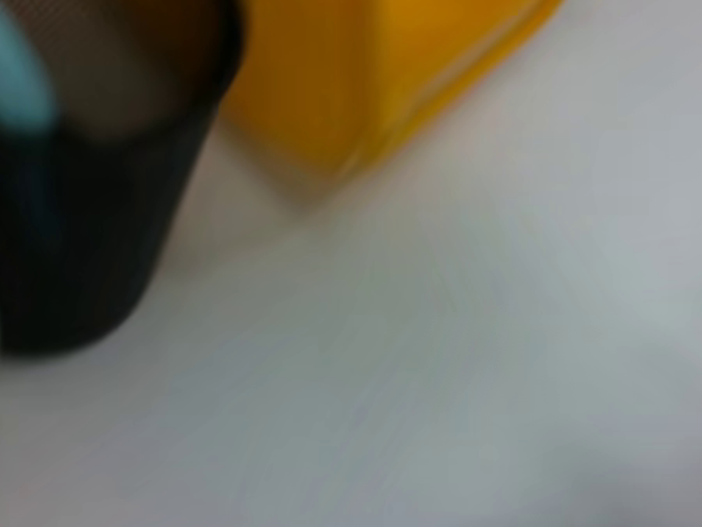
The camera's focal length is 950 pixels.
Estimate the distance between the camera and the surface at 22,484.
about 26.3 cm
What is the distance between the camera and the surface at 543,304?
about 36.9 cm
Quick one: depth of the surface at 699,297?
about 40.3 cm
